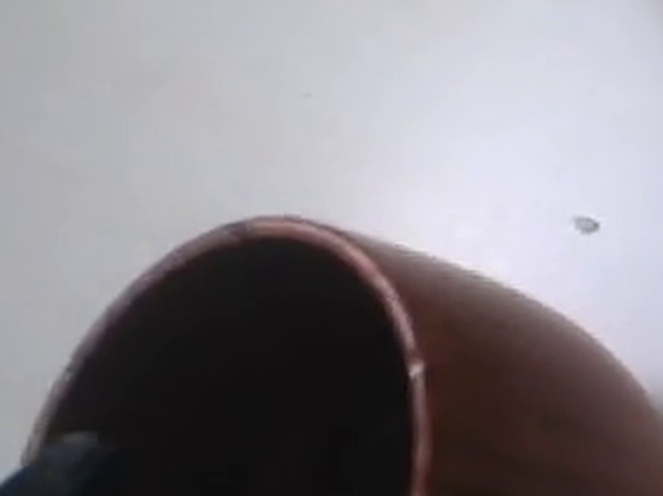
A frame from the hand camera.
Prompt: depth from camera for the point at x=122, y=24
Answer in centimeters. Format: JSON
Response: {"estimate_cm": 34.3}

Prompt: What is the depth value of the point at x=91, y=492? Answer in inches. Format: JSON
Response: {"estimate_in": 4.3}

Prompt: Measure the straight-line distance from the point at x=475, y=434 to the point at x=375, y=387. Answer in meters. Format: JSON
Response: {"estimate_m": 0.061}

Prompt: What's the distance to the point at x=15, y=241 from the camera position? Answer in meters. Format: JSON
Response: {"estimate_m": 0.336}

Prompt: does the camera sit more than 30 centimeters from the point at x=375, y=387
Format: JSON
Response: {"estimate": false}

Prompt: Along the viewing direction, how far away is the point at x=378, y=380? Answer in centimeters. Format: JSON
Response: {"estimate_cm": 18.1}

